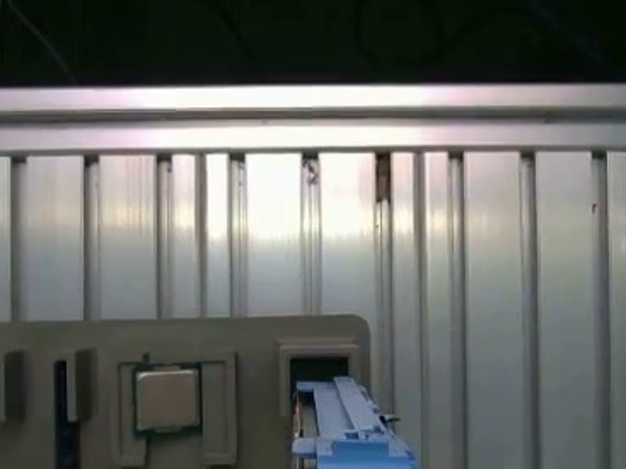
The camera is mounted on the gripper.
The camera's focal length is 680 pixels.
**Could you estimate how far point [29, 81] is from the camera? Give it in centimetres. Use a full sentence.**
From the lens, point [29, 81] is about 123.0 cm away.

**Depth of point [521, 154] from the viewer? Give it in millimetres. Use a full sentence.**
Point [521, 154] is at a depth of 382 mm.

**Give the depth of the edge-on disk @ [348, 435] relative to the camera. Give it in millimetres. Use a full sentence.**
The distance between the lens and the edge-on disk @ [348, 435] is 147 mm.

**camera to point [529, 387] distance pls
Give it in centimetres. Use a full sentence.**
Point [529, 387] appears at a camera distance of 37.0 cm.

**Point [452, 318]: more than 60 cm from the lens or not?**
Nope

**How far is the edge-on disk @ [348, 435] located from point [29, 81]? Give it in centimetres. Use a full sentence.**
The distance separating the edge-on disk @ [348, 435] and point [29, 81] is roughly 124.1 cm.

